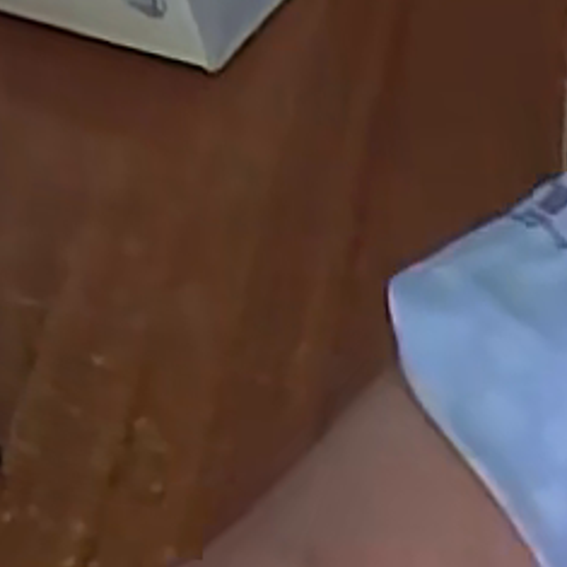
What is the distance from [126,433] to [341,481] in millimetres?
160

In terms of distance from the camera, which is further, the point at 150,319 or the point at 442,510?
the point at 150,319

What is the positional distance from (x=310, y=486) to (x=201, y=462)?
13.6cm

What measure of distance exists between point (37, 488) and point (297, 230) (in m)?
0.124

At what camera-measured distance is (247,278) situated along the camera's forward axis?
0.447 metres

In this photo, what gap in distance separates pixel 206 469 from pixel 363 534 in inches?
5.83

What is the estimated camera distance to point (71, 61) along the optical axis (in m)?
0.543

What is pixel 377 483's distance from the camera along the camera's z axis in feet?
0.861

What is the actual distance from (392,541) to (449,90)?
31.4 centimetres

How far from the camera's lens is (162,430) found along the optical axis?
412 millimetres

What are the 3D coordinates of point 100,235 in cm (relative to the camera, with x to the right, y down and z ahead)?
(-6.0, -1.6, 46.6)

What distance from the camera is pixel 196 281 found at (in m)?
0.448

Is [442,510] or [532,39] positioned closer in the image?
[442,510]

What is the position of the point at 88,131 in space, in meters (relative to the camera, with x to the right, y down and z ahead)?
(-0.069, -0.054, 0.504)

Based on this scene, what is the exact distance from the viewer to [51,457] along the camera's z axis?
1.352 feet

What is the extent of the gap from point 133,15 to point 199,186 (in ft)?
0.264

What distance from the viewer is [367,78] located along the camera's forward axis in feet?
1.749

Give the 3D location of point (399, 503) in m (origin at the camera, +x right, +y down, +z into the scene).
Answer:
(0.021, 0.041, 0.259)

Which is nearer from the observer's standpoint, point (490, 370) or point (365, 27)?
point (490, 370)

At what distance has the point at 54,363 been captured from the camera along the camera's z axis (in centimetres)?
43.8

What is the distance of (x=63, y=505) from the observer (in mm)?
401

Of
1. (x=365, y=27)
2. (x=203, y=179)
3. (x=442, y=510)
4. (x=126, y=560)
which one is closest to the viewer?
(x=442, y=510)

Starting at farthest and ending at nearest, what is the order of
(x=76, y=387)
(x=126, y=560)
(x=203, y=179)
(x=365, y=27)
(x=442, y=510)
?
(x=365, y=27)
(x=203, y=179)
(x=76, y=387)
(x=126, y=560)
(x=442, y=510)
